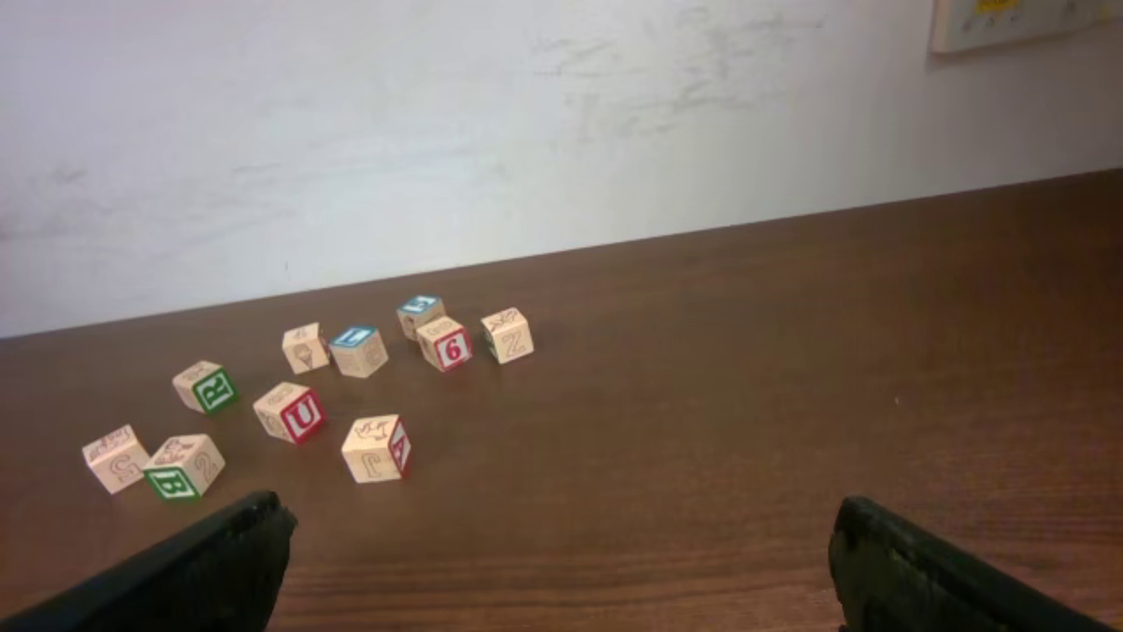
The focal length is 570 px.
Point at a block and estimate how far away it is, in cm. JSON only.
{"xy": [114, 455], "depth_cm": 39.1}
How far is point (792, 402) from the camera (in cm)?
36.2
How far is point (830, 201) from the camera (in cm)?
60.6
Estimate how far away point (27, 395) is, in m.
0.554
